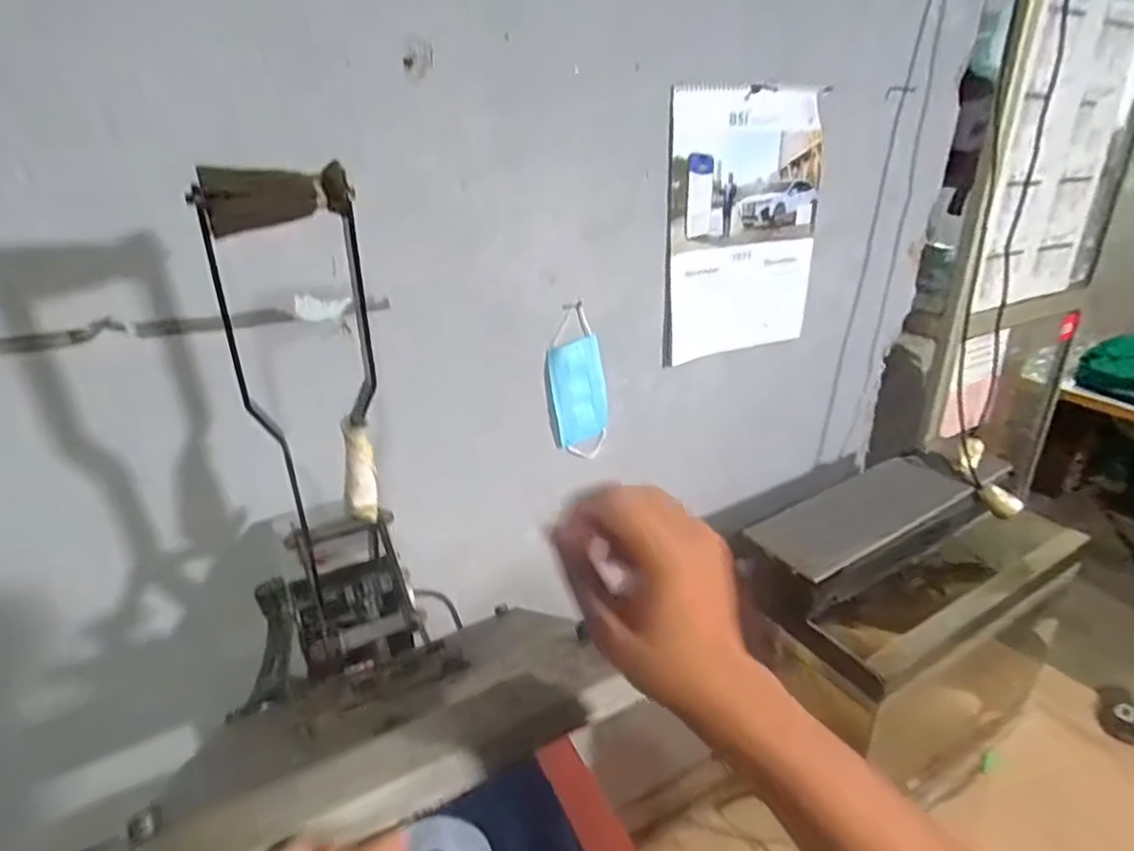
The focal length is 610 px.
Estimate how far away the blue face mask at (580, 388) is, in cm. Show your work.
Opposite edges: (566, 305), (584, 458)
Real span ~ 24.2 cm
Span in the image = sqrt((584 - 566)**2 + (458 - 305)**2) = 154 px
Distance from the camera = focal length * real span / span in the image = 610 * 24.2 / 154 = 95.9 cm
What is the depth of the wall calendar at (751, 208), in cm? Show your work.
Opposite edges: (749, 84), (742, 350)
Real span ~ 43.9 cm
Span in the image = sqrt((749 - 742)**2 + (350 - 84)**2) = 266 px
Distance from the camera = focal length * real span / span in the image = 610 * 43.9 / 266 = 100.7 cm
